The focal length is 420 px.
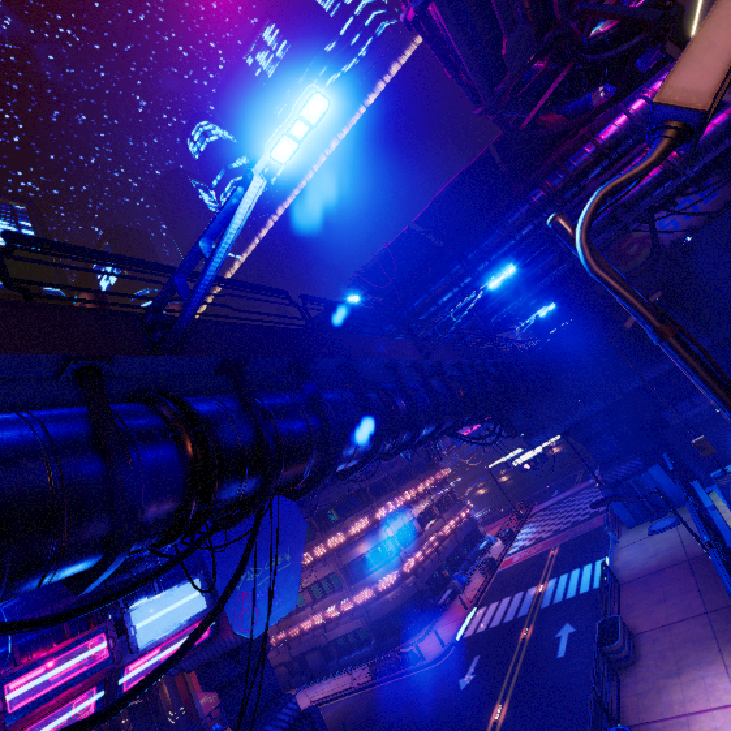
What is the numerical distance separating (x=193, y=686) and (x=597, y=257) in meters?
51.8

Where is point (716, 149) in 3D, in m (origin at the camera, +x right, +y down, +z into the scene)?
(14.09, -8.73, 17.34)

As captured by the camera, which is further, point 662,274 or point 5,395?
point 662,274

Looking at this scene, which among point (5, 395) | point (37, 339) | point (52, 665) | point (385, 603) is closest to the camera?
point (37, 339)

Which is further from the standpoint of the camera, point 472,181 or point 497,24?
point 472,181

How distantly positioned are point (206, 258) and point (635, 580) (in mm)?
25968

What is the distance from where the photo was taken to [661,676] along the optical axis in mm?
14545

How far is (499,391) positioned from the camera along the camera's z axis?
54.9 feet

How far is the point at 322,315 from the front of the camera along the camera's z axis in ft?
71.5

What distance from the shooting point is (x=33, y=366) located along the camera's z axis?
12.7 feet

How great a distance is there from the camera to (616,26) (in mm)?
12365

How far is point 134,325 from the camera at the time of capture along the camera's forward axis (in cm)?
483

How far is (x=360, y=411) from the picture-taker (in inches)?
318

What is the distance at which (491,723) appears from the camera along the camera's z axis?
17.6 meters

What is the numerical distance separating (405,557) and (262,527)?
1694 cm

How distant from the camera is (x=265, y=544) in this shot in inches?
899

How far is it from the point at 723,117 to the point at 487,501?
69.0m

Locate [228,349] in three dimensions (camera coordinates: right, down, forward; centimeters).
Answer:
(-194, -22, 581)

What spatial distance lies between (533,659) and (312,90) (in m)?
25.0

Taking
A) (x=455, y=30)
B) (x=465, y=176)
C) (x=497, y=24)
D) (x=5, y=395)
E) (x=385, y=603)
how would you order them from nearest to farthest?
1. (x=5, y=395)
2. (x=455, y=30)
3. (x=497, y=24)
4. (x=465, y=176)
5. (x=385, y=603)

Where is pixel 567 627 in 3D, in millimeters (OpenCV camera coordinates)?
(10137, 13197, 21460)

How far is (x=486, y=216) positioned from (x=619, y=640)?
19.0m

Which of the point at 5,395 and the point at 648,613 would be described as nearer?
the point at 5,395
